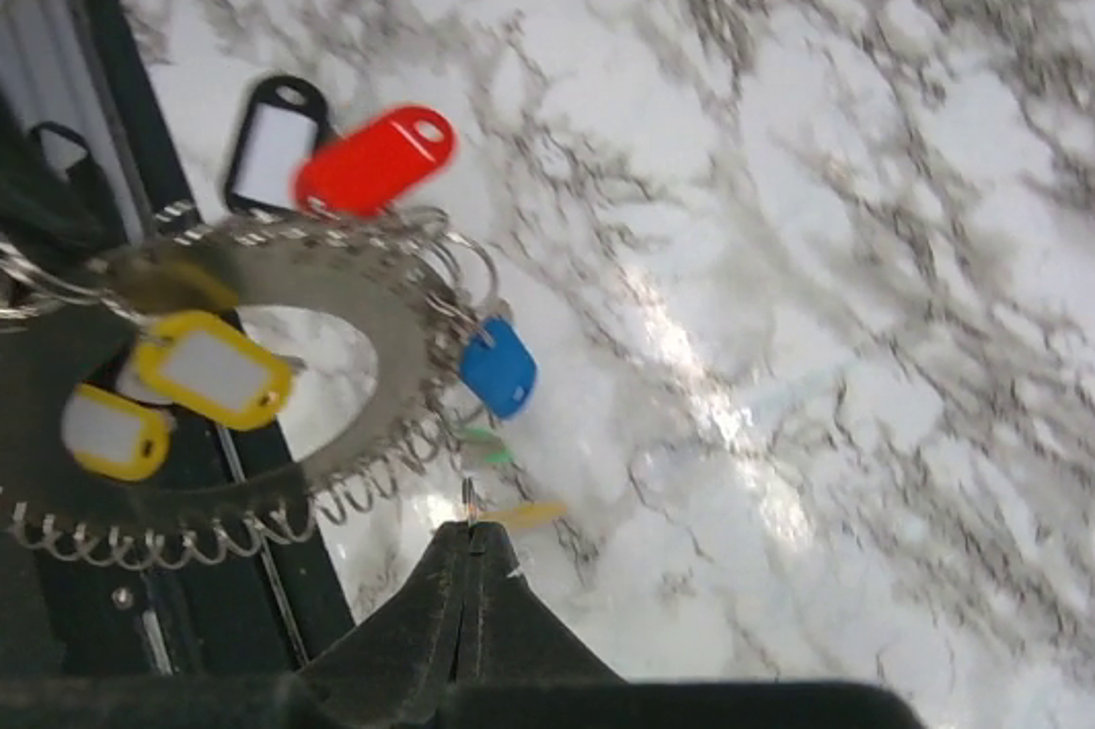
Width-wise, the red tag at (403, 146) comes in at 0.021 m.
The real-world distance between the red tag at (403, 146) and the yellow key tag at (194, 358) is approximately 0.075 m.
